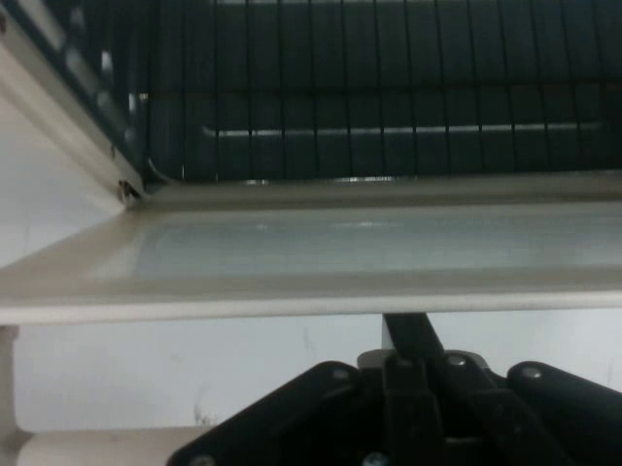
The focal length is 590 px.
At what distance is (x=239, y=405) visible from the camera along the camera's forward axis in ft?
1.395

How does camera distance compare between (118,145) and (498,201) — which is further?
(498,201)

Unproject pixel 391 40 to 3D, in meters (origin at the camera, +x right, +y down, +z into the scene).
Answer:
(0.059, -0.142, 0.435)

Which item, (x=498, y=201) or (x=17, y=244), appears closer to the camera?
(x=498, y=201)

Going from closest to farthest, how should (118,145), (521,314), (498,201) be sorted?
(118,145)
(498,201)
(521,314)

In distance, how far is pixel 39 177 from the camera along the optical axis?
455 millimetres

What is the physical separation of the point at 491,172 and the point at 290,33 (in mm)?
178

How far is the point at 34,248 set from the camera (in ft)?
1.457

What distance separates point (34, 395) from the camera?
42.2cm

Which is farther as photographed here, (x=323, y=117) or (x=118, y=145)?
(x=323, y=117)

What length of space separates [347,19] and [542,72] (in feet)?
0.487

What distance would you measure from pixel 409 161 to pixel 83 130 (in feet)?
0.747

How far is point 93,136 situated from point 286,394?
0.714 ft

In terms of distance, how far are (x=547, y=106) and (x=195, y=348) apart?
1.023 feet

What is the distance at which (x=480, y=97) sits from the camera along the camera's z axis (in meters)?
0.432

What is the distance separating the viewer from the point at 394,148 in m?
0.423

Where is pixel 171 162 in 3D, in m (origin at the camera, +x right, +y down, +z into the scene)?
(-0.097, -0.048, 0.407)

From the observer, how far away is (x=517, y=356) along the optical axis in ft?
1.430

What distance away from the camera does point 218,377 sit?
1.404ft

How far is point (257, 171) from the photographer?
416 mm

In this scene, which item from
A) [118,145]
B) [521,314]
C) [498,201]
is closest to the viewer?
[118,145]

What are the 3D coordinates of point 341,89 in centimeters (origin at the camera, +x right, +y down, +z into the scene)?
(2.2, -10.4, 42.9)

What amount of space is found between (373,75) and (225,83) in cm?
10.8
